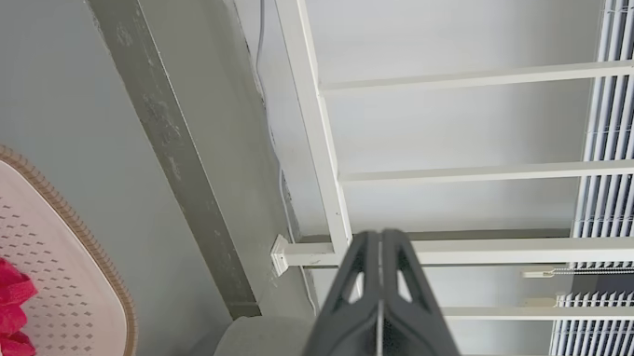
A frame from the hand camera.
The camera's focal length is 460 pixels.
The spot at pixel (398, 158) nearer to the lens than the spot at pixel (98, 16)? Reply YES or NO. NO
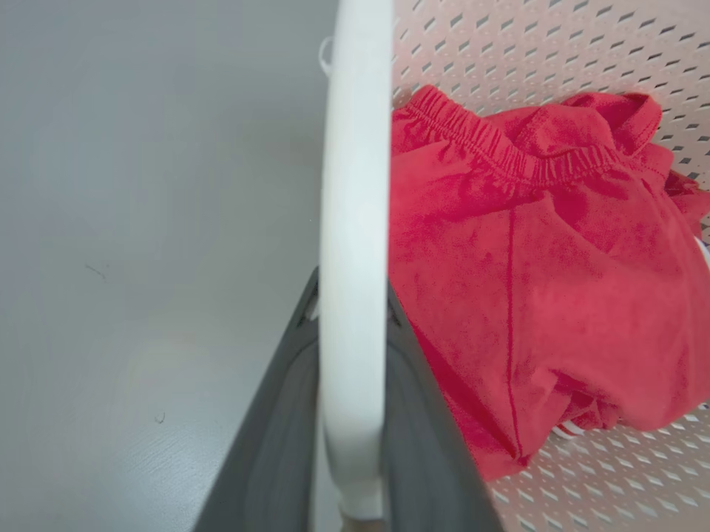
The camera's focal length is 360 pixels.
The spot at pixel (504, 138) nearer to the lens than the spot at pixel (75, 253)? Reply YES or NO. YES
